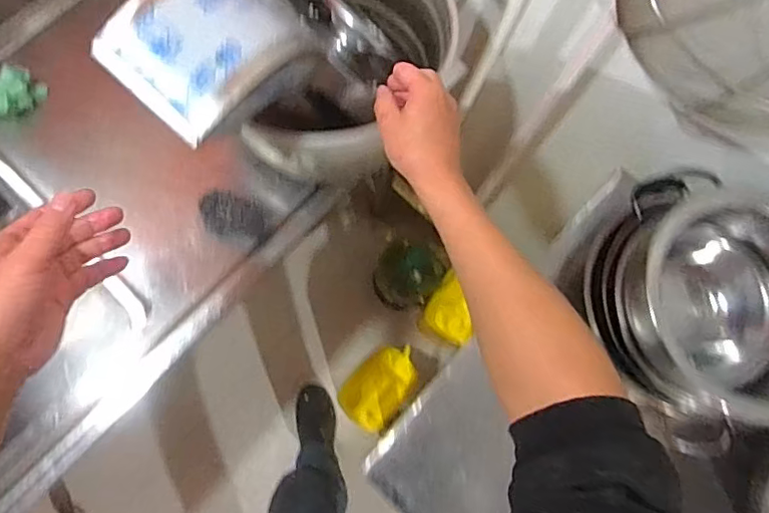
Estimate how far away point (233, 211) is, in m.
0.76
